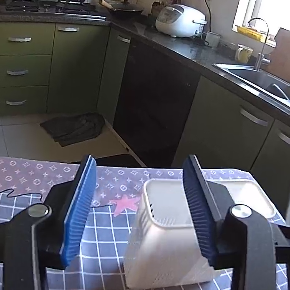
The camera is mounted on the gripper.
- range to the spot at pixel (33, 32): 1.36 meters
- the white holder at (174, 237) depth value: 0.23 meters
- depth to the spot at pixel (35, 103): 1.68 meters
- the spot at pixel (164, 246) z-depth: 0.24 meters
- viewer distance to the spot at pixel (206, 158): 1.14 meters
- the spot at pixel (268, 192)-the spot at pixel (7, 96) closer to camera: the spot at pixel (268, 192)
- depth of the spot at pixel (132, 70): 1.50 meters
